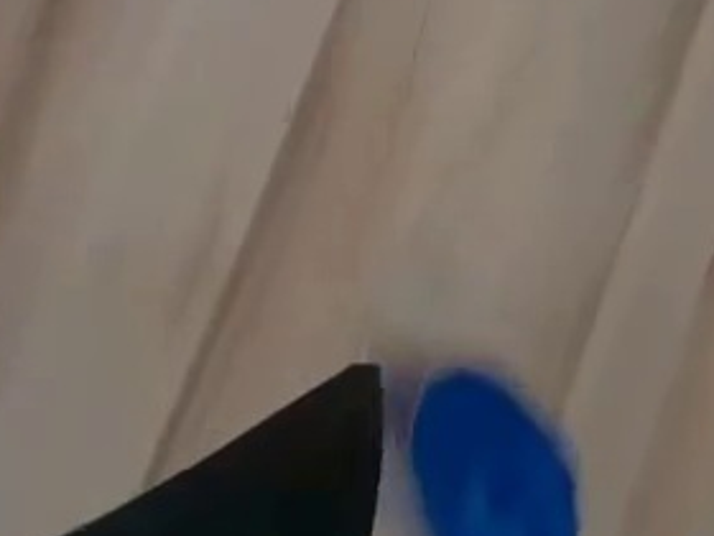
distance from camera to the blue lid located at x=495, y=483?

0.208 m

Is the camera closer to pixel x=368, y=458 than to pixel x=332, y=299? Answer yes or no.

Yes

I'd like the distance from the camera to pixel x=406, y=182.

0.297 m

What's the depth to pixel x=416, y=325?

0.301 m

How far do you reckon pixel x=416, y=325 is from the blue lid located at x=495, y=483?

0.100 m

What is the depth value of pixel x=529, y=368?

0.315 m

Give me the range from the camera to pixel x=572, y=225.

0.318 m

